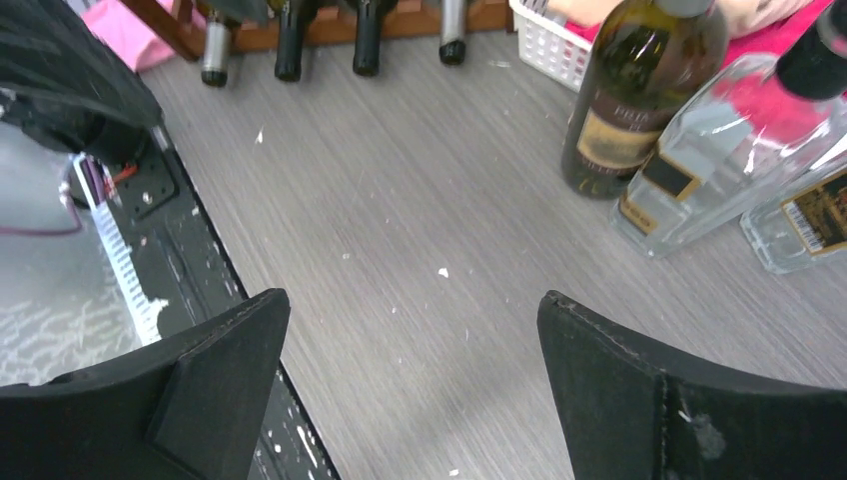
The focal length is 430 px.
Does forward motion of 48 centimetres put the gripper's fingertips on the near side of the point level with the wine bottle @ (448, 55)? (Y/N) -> N
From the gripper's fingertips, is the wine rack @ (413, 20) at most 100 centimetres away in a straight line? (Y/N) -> Y
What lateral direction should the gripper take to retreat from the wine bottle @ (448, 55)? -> left
